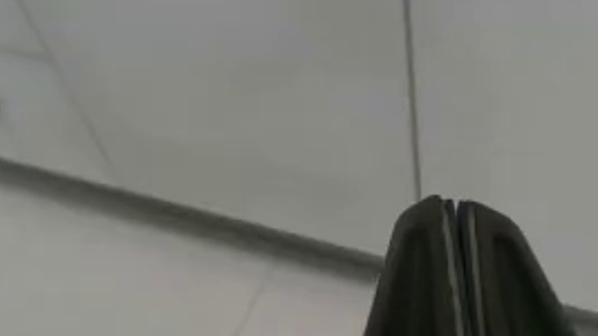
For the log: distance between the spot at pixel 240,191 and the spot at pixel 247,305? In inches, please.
~6.9 inches
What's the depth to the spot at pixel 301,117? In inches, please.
~27.0 inches
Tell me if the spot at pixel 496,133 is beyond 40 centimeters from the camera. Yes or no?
yes
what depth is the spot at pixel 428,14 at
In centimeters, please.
~53.3 centimeters
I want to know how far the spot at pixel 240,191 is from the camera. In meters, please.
~0.827 meters
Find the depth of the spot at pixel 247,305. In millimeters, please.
~922 millimeters
